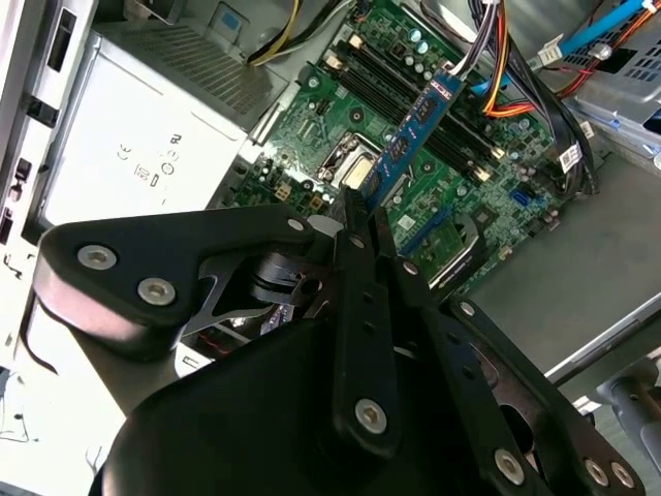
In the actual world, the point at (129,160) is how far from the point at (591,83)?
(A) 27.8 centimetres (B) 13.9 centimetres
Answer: (A)
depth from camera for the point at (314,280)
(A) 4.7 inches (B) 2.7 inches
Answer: (A)
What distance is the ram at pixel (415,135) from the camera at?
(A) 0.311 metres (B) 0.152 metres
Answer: (B)
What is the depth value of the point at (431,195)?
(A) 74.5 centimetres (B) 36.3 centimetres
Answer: (B)
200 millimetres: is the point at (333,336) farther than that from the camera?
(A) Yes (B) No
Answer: (B)
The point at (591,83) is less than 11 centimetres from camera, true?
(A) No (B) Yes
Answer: (A)
